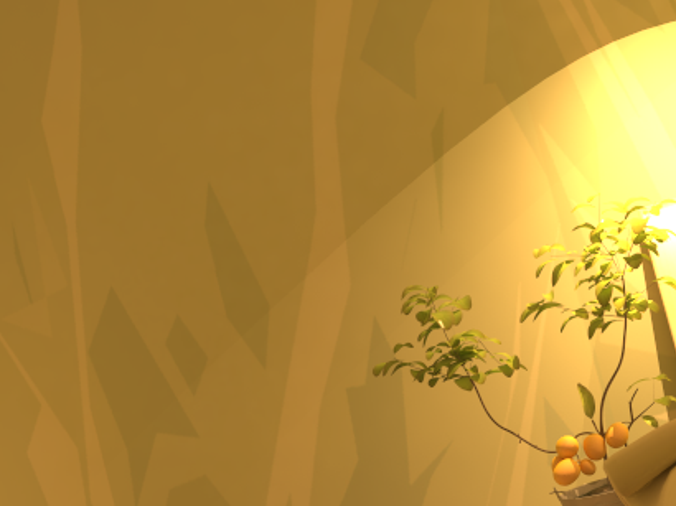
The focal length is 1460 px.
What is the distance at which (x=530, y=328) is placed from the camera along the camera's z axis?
4.02 meters

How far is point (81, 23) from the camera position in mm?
4315

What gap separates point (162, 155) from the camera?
426 cm

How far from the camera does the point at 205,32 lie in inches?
167

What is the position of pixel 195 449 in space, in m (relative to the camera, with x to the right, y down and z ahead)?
(-0.41, 0.56, 4.23)

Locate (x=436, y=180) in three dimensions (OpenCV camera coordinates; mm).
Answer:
(275, -203, 4076)

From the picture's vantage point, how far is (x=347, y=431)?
4.13 m

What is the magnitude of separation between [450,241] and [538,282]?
0.27 metres

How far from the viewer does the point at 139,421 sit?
4271 millimetres

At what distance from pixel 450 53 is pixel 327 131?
1.36 ft

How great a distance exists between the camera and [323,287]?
13.6 feet

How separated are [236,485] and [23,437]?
66 centimetres

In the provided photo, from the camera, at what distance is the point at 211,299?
4.22 meters

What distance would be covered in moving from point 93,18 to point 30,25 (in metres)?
0.20

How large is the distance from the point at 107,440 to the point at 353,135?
1.14 m

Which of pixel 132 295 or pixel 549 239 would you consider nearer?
pixel 549 239

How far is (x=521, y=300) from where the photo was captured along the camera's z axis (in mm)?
4021

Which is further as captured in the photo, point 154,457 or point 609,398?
point 154,457

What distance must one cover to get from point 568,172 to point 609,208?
0.50 feet

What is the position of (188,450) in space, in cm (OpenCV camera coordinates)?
(-43, 57, 424)
